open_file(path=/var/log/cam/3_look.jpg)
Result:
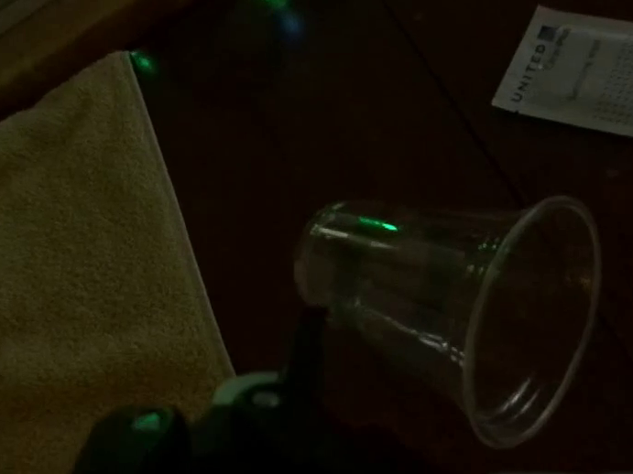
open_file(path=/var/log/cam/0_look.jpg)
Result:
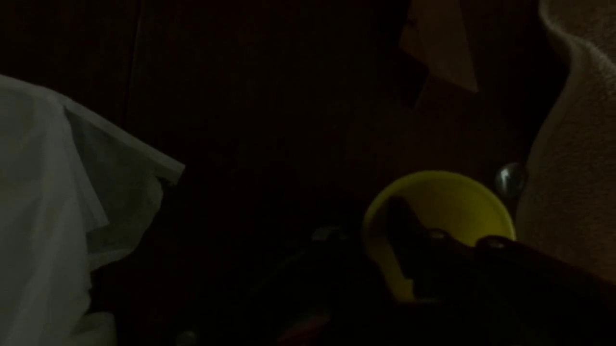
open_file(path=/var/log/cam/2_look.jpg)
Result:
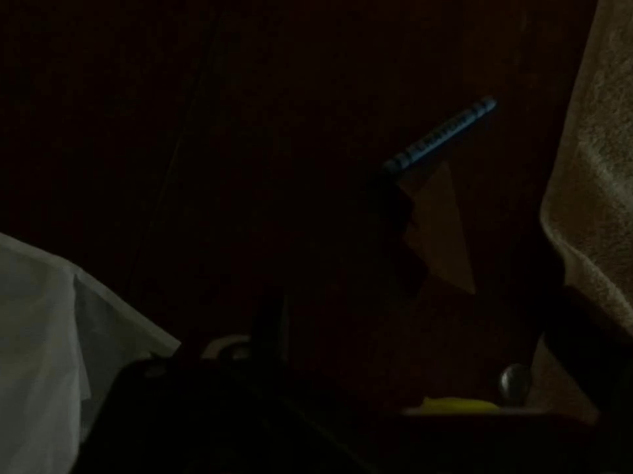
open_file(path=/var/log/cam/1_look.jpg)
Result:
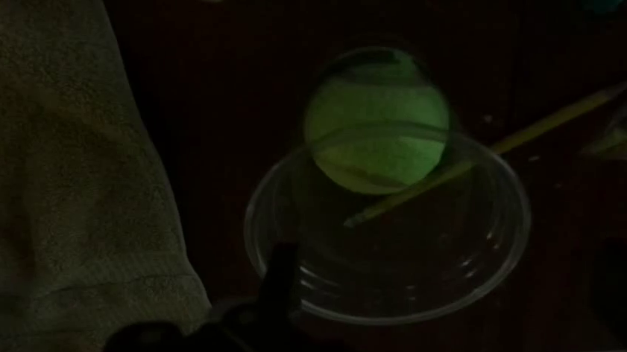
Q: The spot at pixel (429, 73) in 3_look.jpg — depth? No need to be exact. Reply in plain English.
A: About 36 centimetres.
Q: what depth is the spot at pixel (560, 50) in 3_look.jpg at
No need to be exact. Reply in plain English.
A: Estimated at 33 centimetres.
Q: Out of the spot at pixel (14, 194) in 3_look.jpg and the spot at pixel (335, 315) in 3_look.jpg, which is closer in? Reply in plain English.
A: Pretty sure it's the spot at pixel (335, 315) in 3_look.jpg.
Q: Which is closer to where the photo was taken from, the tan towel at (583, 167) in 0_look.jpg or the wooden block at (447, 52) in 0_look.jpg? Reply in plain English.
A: The wooden block, I think.
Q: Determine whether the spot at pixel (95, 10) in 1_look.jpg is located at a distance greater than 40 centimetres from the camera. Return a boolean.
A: false
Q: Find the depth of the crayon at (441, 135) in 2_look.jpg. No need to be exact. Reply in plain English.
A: 24 centimetres, roughly.
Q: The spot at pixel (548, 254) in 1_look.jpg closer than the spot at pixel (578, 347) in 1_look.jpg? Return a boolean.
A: true
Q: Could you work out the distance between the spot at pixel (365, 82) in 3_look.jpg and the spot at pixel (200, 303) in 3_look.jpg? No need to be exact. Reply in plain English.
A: About 15 centimetres.
